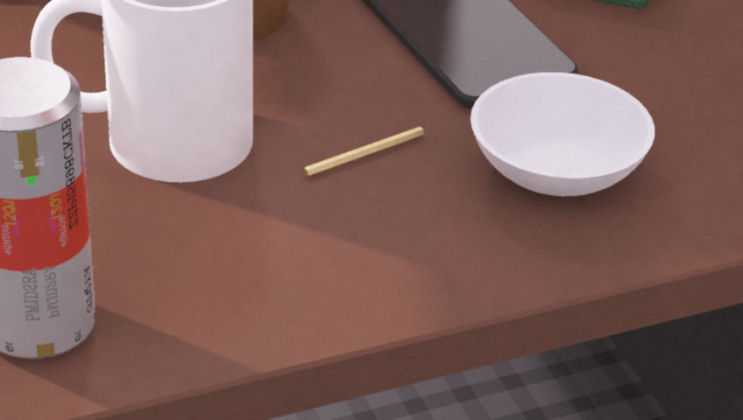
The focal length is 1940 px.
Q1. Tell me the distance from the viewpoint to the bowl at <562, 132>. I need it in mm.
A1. 1028 mm.

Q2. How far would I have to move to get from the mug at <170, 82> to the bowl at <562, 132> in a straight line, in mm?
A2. 214 mm.

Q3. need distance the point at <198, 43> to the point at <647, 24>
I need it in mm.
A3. 308 mm.

